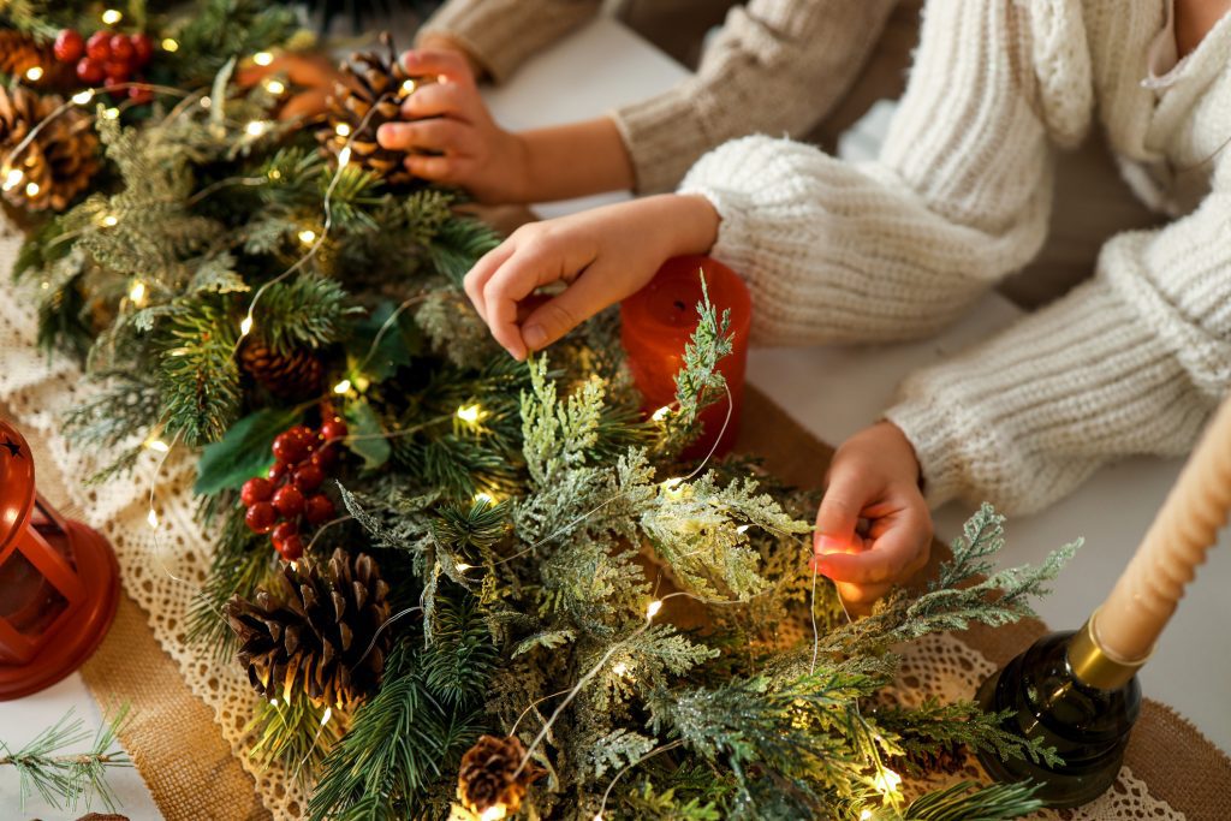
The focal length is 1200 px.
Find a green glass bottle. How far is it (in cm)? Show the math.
Location: (1065, 715)
Edge pixels: (1063, 807), (1068, 631)
Span in pixels = √((1068 − 1063)² + (807 − 631)²) = 176 px
Physical span ≈ 7.5 cm
Distance = focal length × physical span / span in pixels = 1200 × 7.5 / 176 = 51.1 cm
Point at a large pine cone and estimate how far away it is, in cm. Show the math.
Location: (315, 630)
Edge pixels: (243, 664), (387, 598)
Span in pixels = √((387 − 243)² + (664 − 598)²) = 158 px
Physical span ≈ 7.1 cm
Distance = focal length × physical span / span in pixels = 1200 × 7.1 / 158 = 53.9 cm
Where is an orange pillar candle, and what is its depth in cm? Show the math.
Location: (670, 335)
Edge pixels: (675, 259), (705, 456)
Span in pixels = √((705 − 675)² + (456 − 259)²) = 199 px
Physical span ≈ 9.7 cm
Distance = focal length × physical span / span in pixels = 1200 × 9.7 / 199 = 58.5 cm
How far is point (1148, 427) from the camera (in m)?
0.632
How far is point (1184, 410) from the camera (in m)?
0.640
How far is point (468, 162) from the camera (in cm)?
68.5
